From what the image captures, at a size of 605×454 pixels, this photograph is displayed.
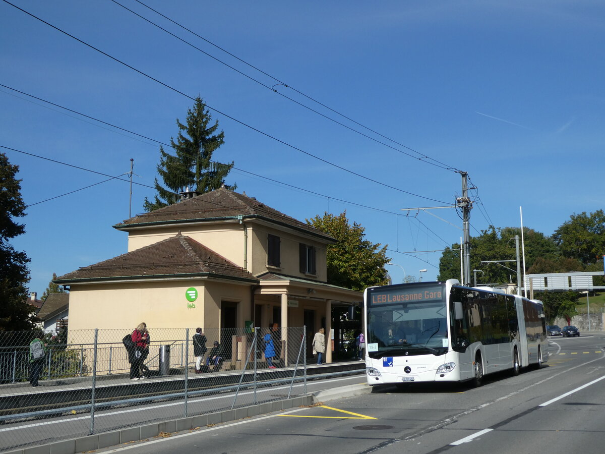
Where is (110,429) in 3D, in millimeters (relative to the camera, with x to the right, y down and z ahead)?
(-3184, 3351, 10688)

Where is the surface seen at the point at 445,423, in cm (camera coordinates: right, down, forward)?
(249, 341, 1119)

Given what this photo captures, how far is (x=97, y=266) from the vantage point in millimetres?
28906

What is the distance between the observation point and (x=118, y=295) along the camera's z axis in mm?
27609

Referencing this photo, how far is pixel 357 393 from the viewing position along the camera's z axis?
1730cm

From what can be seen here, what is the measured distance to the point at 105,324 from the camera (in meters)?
27.5

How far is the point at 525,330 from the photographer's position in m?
25.0

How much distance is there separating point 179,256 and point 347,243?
54.7 feet

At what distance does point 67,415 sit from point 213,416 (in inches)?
102

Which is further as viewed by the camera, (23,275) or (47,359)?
(23,275)

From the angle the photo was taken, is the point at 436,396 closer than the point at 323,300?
Yes

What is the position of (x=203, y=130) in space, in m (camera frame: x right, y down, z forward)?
(-8.40, -8.18, 55.00)

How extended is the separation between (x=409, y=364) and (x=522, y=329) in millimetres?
9679

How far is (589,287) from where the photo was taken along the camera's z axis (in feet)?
251

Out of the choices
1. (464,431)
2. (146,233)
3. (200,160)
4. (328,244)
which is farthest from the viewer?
(200,160)

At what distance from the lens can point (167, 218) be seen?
105 feet

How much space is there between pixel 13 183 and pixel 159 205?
2179cm

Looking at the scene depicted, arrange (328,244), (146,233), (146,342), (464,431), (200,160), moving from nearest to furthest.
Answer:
(464,431), (146,342), (146,233), (328,244), (200,160)

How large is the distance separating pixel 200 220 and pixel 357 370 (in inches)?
409

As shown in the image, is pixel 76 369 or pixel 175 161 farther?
pixel 175 161

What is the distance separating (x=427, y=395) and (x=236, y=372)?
494cm

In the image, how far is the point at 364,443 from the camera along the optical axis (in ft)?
31.1

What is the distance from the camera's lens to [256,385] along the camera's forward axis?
570 inches
